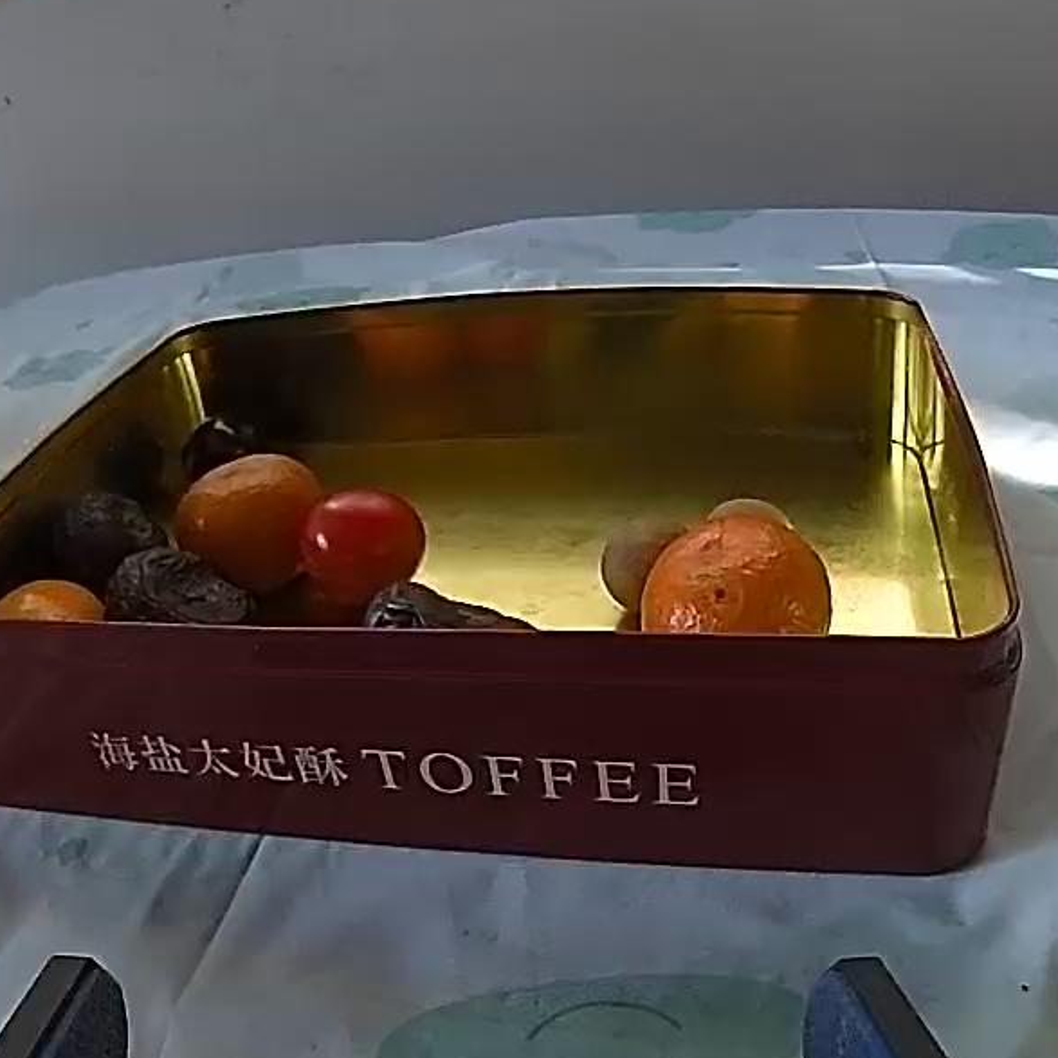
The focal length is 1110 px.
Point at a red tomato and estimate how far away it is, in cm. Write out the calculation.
Position in the image: (363, 541)
Edges: (304, 572), (415, 511)
Apparent span = sqrt((415 - 304)^2 + (572 - 511)^2) = 127 px
Physical span ≈ 3.1 cm
Distance = focal length * physical span / apparent span = 1110 * 3.1 / 127 = 27.1 cm
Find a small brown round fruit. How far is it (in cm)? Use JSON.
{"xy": [244, 518], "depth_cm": 28.1}
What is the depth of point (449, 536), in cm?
30.8
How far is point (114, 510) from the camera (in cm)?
29.3
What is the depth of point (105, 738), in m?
0.216
